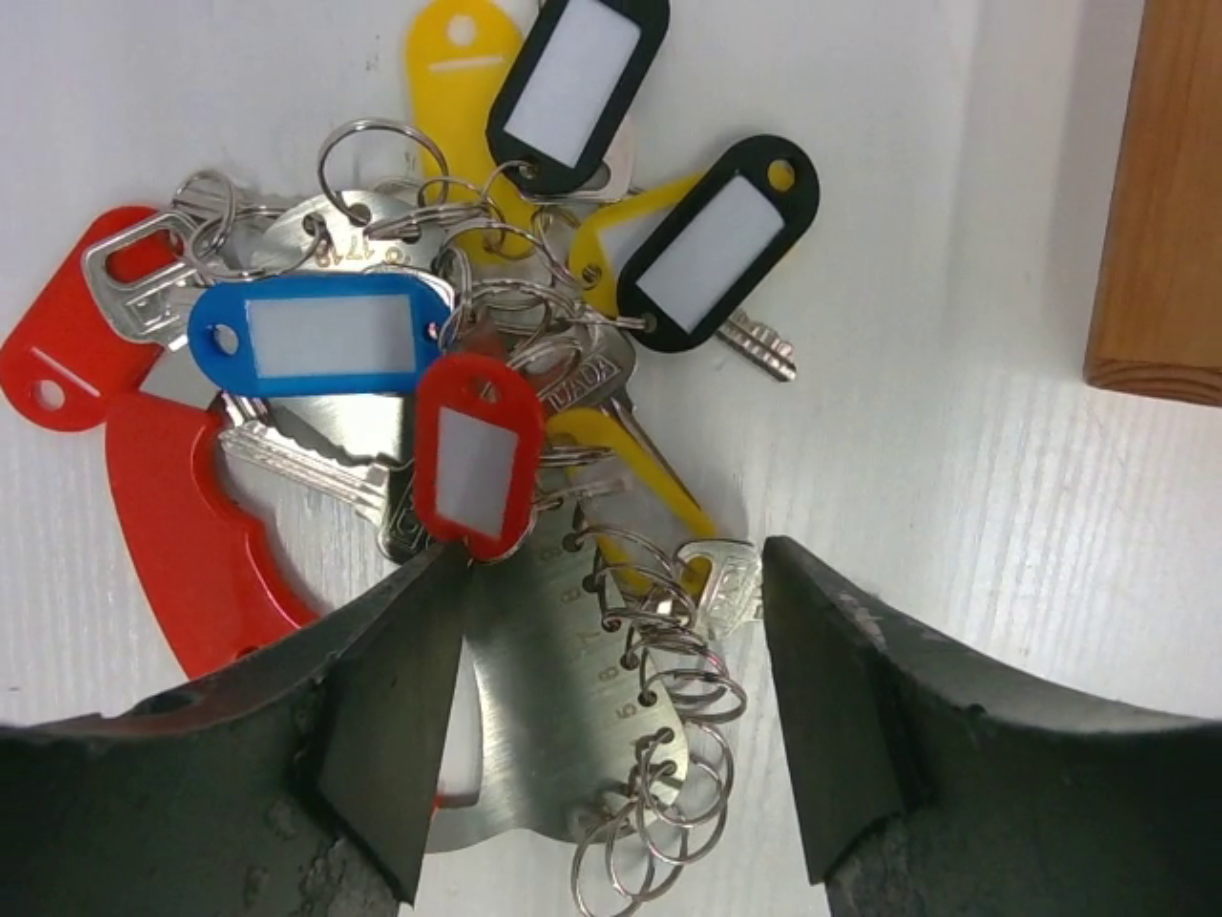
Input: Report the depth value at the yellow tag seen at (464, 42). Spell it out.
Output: fourteen centimetres
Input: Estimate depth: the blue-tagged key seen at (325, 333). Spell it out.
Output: fourteen centimetres
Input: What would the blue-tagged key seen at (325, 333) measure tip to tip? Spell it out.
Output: five centimetres
